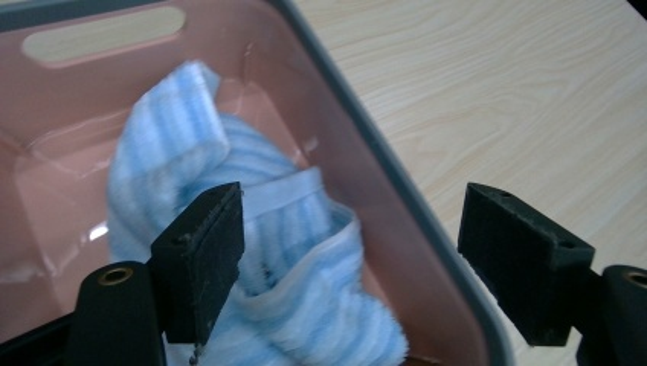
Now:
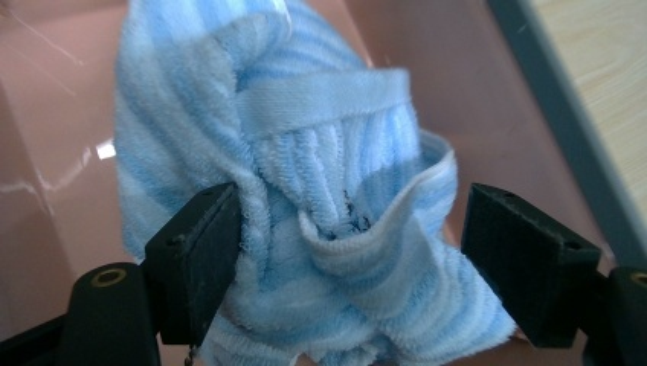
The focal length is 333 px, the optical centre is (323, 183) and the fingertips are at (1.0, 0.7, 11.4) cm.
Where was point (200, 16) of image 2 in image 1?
[163, 151]
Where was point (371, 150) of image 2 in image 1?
[287, 231]
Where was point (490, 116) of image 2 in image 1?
[373, 194]
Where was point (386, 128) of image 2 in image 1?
[299, 213]
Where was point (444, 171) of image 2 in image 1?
[342, 239]
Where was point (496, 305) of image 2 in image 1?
[391, 333]
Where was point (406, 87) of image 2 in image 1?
[316, 180]
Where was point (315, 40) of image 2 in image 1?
[250, 152]
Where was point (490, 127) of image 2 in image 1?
[375, 201]
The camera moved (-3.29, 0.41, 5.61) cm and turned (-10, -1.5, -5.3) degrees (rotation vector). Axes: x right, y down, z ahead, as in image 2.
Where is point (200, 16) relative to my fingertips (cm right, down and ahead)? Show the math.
In image 1: (163, 151)
Lens distortion: small
With the camera's turn undone = (163, 151) rotated by (10, 1.5, 5.3) degrees = (174, 77)
Shift in y = 77 − 16 = 61 px
Pixels from centre = 77 − 183 = -106 px
Depth = (focal length × move down − pixels from centre × move ahead) / shift = (333 × 0.41 − (-106) × 5.61) / 61 = (136.53 − (-594.66)) / 61 = 731.19 / 61 = 12.0 cm
Right of the camera = (x − centre x) × depth / focal length = (200 − 323) × 12.0 / 333 = -4.4 cm
Down from the camera = (y − centre y) × depth / focal length = (16 − 183) × 12.0 / 333 = -6.0 cm
Offset = (right, down, depth) − fingertips = (-4.4, -6.0, 12.0) − (1.0, 0.7, 11.4) = (-5.4, -6.7, 0.6) cm
Would closing now pinch that exact spot? no
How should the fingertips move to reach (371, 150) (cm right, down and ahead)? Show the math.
In image 1: (287, 231)
Lens distortion: small
With the camera's turn undone = (287, 231) rotated by (10, 1.5, 5.3) degrees = (295, 169)
Shift in x = 295 − 371 = -76 px
Pixels from centre = 295 − 323 = -28 px
Depth = (focal length × move right − pixels from centre × move ahead) / shift = (333 × (-3.29) − (-28) × 5.61) / (-76) = (-1095.57 − (-157.08)) / (-76) = -938.49 / (-76) = 12.3 cm
Right of the camera = (x − centre x) × depth / focal length = (371 − 323) × 12.3 / 333 = 1.8 cm
Down from the camera = (y − centre y) × depth / focal length = (150 − 183) × 12.3 / 333 = -1.2 cm
Offset = (right, down, depth) − fingertips = (1.8, -1.2, 12.3) − (1.0, 0.7, 11.4) = (0.8, -1.9, 0.9) cm
Would closing now pinch that exact spot? no
